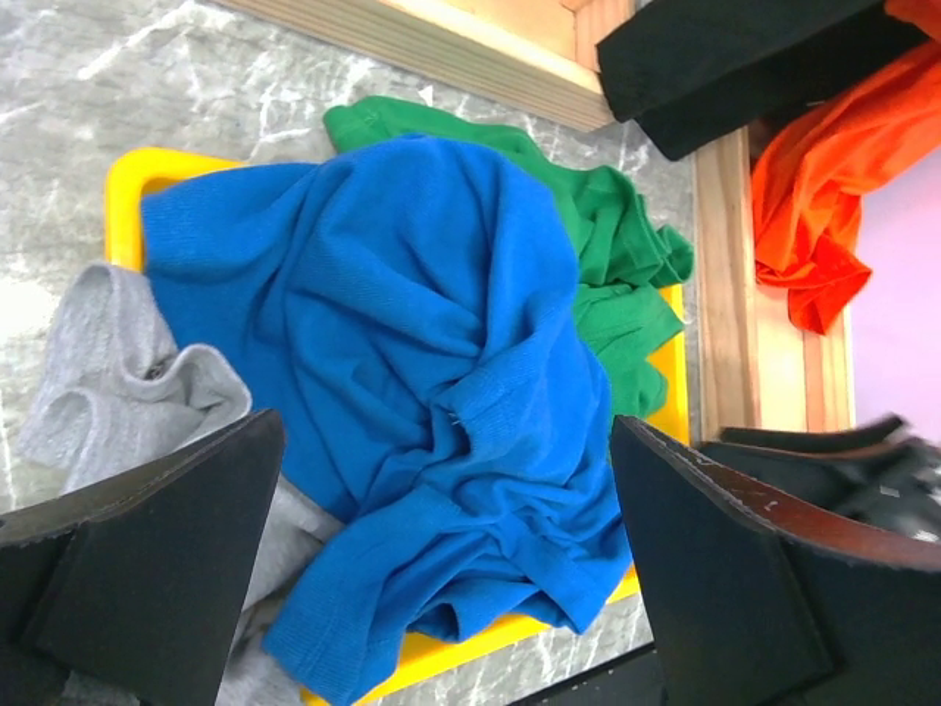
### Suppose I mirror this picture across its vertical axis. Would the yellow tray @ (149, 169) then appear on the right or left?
right

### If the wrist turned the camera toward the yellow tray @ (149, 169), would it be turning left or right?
left

